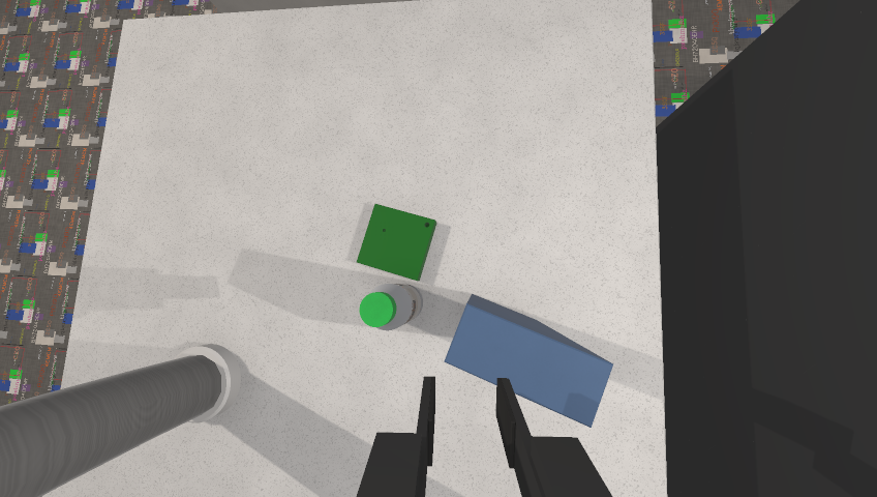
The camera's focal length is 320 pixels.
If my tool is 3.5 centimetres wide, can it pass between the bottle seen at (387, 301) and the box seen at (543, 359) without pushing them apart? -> yes
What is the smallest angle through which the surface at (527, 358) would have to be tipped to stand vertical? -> 90 degrees
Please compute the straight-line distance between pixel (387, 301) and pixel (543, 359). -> 14.8 centimetres
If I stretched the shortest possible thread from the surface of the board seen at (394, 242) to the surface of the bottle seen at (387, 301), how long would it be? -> 0.7 centimetres
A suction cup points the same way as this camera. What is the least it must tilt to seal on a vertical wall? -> 80 degrees
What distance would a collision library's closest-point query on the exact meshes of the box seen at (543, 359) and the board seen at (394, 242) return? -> 6.4 centimetres
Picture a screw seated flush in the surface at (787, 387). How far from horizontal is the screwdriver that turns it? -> 0 degrees
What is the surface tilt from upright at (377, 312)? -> 90 degrees
